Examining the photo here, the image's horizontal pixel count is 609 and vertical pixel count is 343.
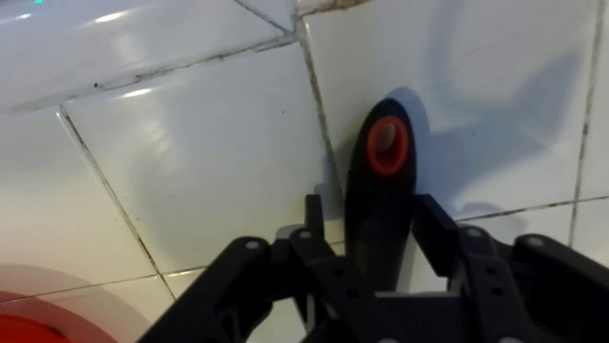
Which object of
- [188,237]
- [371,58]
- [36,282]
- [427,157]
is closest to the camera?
[371,58]

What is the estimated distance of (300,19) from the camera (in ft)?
0.434

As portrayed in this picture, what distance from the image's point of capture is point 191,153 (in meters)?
0.162

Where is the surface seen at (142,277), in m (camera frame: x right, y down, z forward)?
(-0.096, 0.060, 0.204)

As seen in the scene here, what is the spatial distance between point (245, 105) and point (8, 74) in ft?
0.326

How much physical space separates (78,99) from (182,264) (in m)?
0.099

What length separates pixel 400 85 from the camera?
145 millimetres

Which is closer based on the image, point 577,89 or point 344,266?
point 344,266

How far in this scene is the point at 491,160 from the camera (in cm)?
16.2

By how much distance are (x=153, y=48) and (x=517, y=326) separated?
0.149m

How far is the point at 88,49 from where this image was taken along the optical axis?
0.458 ft

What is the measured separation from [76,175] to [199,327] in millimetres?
128

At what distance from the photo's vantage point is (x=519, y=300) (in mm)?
84

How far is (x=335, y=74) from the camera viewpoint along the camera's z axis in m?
0.143

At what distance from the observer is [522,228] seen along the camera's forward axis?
0.179 meters

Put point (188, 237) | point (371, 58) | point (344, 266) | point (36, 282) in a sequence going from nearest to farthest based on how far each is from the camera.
point (344, 266), point (371, 58), point (188, 237), point (36, 282)

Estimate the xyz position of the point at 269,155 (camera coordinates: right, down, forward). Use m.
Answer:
(-0.018, -0.009, 0.161)

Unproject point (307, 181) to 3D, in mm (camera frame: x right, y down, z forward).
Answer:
(0, 4, 168)

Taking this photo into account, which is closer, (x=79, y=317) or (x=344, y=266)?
(x=344, y=266)

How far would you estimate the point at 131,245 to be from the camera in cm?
19.2

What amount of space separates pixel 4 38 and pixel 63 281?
0.456ft

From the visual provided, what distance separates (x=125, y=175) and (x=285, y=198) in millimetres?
78
